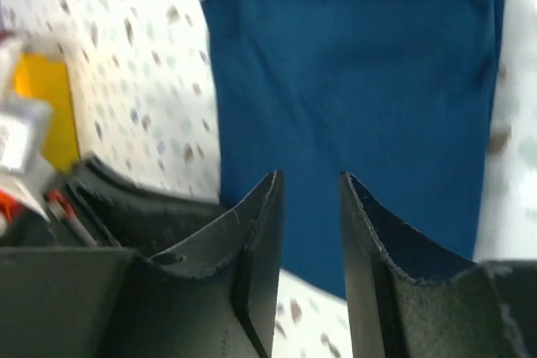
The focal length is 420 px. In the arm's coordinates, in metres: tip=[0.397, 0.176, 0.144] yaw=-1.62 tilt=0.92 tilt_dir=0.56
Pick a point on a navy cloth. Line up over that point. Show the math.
Navy cloth: at (353, 14)
Where the gripper would land: (435, 135)
Gap right in the image ≈ -0.055 m
Gap up in the image ≈ 0.071 m
Image right, in the arm's axes = (cos(yaw), sin(yaw)) = (cos(-1.62), sin(-1.62)) = (-0.049, -0.999)
Image up, in the arm's axes = (-sin(yaw), cos(yaw)) = (0.999, -0.049)
Move = gap right * image right + gap up * image up = -0.055 * (-0.049, -0.999) + 0.071 * (0.999, -0.049) = (0.074, 0.051) m
Goal = tip + move = (0.397, 0.176) + (0.074, 0.051) = (0.471, 0.227) m
Distance to move = sqrt(0.074^2 + 0.051^2) = 0.090 m
Lined up before the move (within 0.02 m)? 0.090 >= 0.02, so no
